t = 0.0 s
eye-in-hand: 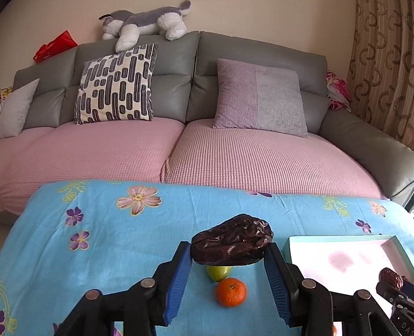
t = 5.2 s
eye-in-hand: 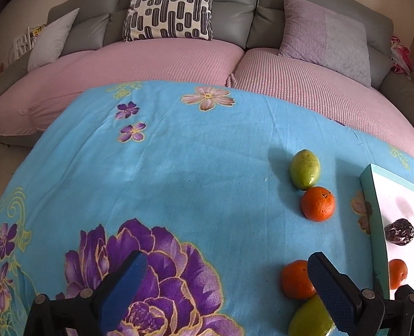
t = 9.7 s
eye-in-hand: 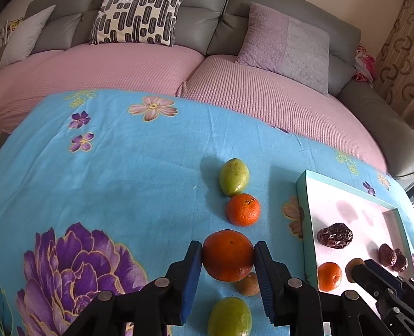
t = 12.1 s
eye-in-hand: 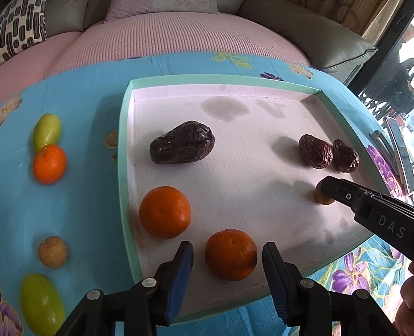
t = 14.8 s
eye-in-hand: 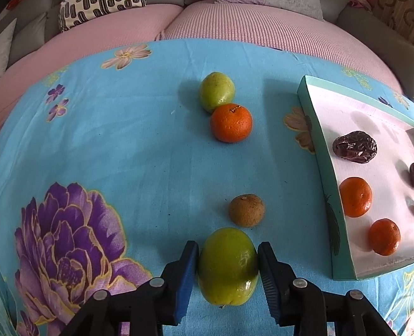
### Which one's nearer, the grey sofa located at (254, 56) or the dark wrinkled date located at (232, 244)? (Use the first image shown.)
The dark wrinkled date

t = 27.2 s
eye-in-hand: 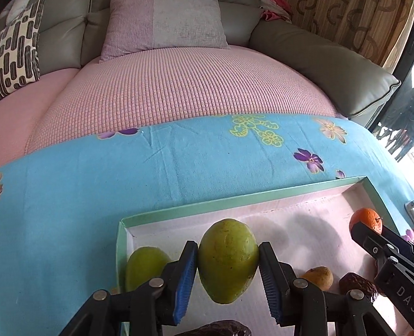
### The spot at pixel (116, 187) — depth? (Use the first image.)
Approx. 37.1 centimetres

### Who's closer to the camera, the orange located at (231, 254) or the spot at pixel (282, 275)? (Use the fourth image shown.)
The spot at pixel (282, 275)

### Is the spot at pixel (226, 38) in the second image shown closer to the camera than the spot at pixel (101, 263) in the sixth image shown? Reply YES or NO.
NO

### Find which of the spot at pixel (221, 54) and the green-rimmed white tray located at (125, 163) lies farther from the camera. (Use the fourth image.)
The spot at pixel (221, 54)

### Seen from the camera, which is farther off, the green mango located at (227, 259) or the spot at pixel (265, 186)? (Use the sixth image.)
The spot at pixel (265, 186)

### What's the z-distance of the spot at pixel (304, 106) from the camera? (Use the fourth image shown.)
Approx. 27.3 centimetres

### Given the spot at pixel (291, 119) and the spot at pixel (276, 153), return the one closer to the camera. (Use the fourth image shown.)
The spot at pixel (276, 153)

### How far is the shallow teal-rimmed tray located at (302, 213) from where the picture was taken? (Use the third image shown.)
Approx. 22.9 centimetres

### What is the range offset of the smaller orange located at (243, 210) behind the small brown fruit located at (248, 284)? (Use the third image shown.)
Approx. 5.0 centimetres

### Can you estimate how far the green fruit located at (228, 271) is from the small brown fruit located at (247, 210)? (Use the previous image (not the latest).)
Approx. 4.6 centimetres

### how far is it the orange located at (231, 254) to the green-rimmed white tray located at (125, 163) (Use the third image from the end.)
Approx. 10.3 centimetres

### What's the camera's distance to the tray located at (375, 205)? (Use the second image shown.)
Approx. 16.4 centimetres

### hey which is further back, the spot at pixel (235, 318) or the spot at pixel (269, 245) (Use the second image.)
The spot at pixel (269, 245)

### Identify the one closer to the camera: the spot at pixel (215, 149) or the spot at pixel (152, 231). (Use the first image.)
The spot at pixel (152, 231)

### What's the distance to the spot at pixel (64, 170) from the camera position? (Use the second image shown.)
Approx. 20.3 centimetres

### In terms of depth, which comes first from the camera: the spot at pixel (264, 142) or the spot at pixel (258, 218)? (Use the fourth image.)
The spot at pixel (258, 218)

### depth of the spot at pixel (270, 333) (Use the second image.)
Approx. 10.6 centimetres

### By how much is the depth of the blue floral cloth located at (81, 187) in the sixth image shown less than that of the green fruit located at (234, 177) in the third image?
5.1 centimetres

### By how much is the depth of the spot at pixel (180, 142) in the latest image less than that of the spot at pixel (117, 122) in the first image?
49.5 centimetres

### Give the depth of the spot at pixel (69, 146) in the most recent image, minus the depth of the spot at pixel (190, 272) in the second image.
7.4 centimetres

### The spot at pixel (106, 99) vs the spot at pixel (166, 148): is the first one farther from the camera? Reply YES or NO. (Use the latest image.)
YES

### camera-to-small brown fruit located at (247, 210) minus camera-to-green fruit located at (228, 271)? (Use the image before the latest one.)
Approx. 3.4 centimetres

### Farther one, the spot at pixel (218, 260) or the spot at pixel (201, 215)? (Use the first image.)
The spot at pixel (201, 215)

